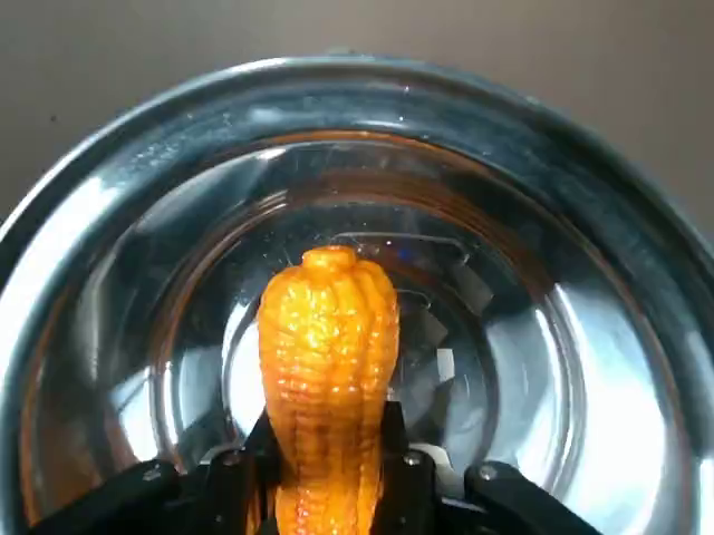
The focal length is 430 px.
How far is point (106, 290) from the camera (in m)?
0.169
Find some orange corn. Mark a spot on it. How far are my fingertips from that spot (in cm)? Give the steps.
Where the fingertips would meet: at (334, 420), depth ~ 15.6 cm
Orange corn: at (329, 357), depth ~ 12.0 cm
Ahead = object depth - fingertip depth = 12.0 - 15.6 = -3.6 cm
Right of the fingertips ~ 0.1 cm
Down from the fingertips ~ -3.0 cm
Total distance = sqrt(ahead**2 + right**2 + down**2) = sqrt((-3.6)**2 + 0.1**2 + (-3.0)**2) = 4.7 cm
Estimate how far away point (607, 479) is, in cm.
18.7
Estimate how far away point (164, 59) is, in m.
0.264
